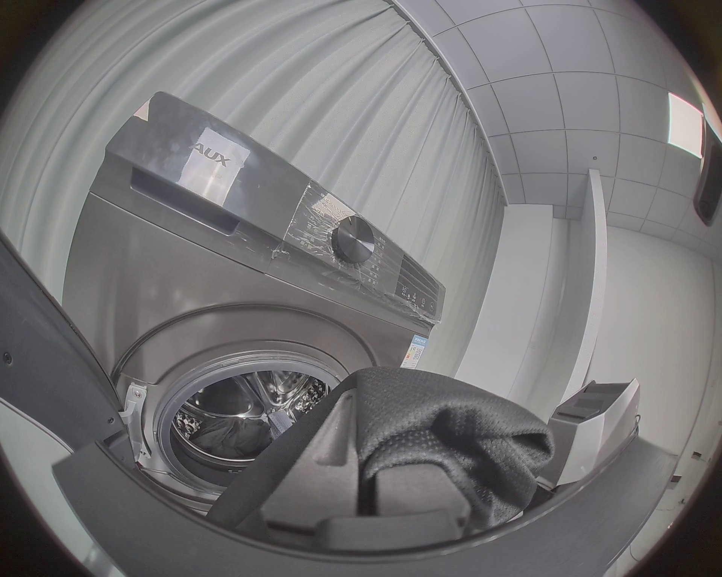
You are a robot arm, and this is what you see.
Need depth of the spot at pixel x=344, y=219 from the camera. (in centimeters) The spot at pixel x=344, y=219 sits about 22.7cm away.
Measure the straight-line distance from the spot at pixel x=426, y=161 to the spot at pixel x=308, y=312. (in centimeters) Estimated: 134.7cm.
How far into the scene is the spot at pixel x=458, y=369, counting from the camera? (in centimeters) Close to 219.6cm.
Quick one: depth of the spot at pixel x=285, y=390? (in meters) About 0.574m from the camera.
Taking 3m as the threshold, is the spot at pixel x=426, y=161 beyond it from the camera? no
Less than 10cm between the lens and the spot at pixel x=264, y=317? no
